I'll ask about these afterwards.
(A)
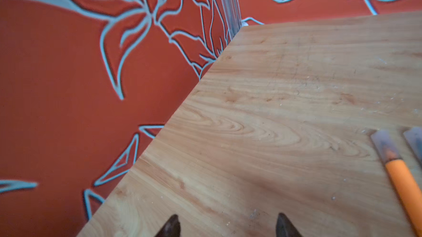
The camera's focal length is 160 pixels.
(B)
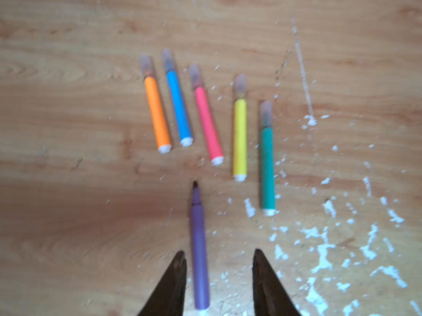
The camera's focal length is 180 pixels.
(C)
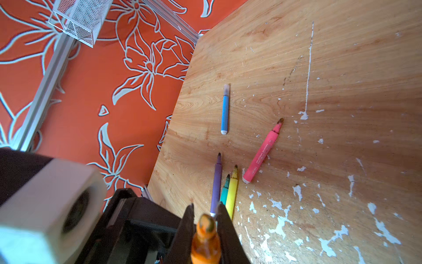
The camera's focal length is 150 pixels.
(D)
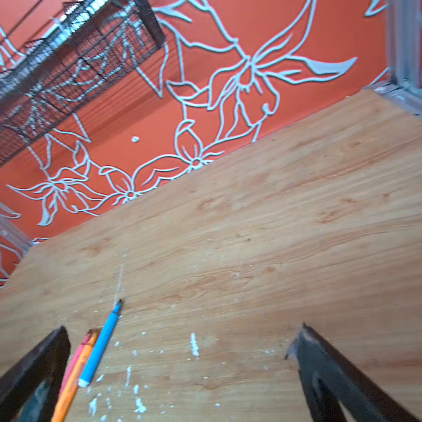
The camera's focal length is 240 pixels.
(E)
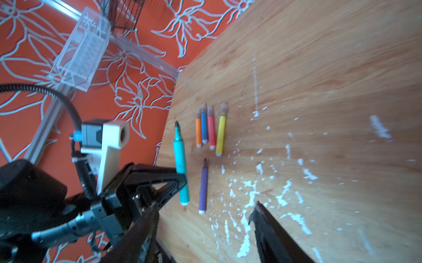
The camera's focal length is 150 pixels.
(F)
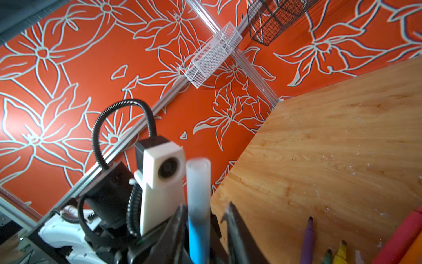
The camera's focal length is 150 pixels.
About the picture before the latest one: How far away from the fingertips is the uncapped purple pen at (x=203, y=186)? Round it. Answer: 0.29 m
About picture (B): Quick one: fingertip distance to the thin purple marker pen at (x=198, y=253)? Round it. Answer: 0.11 m
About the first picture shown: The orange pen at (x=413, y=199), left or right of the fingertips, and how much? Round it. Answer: right by 0.17 m
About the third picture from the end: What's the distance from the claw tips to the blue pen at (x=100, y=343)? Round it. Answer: 0.34 m
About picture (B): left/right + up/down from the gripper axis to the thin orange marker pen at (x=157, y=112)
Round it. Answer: left by 0.07 m, up by 0.03 m
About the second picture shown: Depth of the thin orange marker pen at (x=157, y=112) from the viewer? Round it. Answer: 0.23 m
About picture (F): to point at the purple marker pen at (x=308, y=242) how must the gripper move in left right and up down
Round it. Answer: right by 0.18 m, down by 0.20 m
